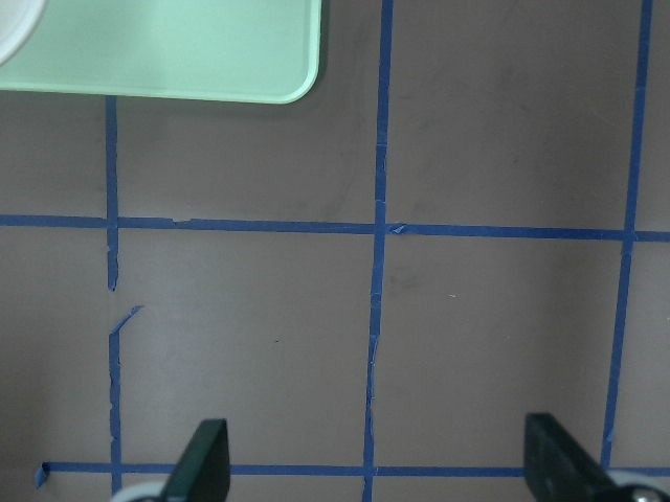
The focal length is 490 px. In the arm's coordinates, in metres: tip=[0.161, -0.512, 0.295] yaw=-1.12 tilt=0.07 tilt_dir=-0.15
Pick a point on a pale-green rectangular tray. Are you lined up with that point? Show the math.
Pale-green rectangular tray: pixel (249, 51)
Spot straight below the gripper: (340, 300)
Offset right in the image ~ -0.075 m
Offset up in the image ~ 0.224 m
Image right, in the arm's axes = (cos(yaw), sin(yaw)) = (cos(-1.12), sin(-1.12)) = (0.436, -0.900)
Image up, in the arm's axes = (-sin(yaw), cos(yaw)) = (0.900, 0.436)
Move = offset right * image right + offset up * image up = -0.075 * (0.436, -0.900) + 0.224 * (0.900, 0.436) = (0.169, 0.165) m
Goal = tip + move = (0.161, -0.512) + (0.169, 0.165) = (0.330, -0.347) m
Distance to move = sqrt(0.169**2 + 0.165**2) = 0.236 m
Lined up (within 0.02 m)? 0.236 >= 0.02, so no
